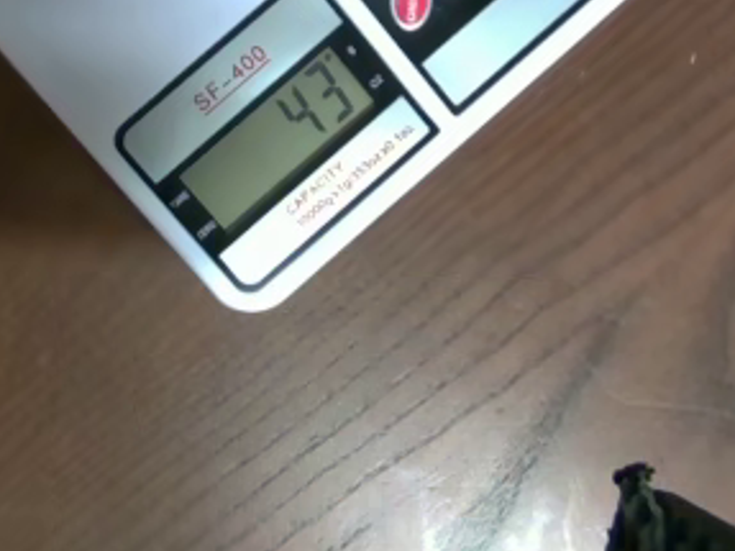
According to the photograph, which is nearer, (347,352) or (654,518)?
(654,518)

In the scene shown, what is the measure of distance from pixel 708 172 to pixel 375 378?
0.113 meters

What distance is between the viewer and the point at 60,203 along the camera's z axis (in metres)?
0.221

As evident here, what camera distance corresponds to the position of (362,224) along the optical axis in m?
0.223

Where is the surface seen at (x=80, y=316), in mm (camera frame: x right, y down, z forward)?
(-80, 12, 224)

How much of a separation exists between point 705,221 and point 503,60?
7.9cm

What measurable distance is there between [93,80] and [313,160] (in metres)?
0.060

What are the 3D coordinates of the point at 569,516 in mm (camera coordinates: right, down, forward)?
(56, 69, 254)

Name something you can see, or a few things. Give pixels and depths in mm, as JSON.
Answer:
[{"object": "scale", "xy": [144, 37], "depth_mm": 202}]

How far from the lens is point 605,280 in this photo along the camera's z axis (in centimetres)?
25.4

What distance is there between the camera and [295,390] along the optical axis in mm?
237

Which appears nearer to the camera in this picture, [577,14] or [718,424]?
[577,14]

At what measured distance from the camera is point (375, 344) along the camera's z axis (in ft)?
0.790

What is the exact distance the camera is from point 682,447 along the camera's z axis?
261 mm

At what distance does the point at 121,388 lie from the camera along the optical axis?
0.227m

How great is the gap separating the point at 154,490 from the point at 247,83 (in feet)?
0.378

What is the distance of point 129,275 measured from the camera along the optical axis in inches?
8.90

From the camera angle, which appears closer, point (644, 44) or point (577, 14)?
point (577, 14)
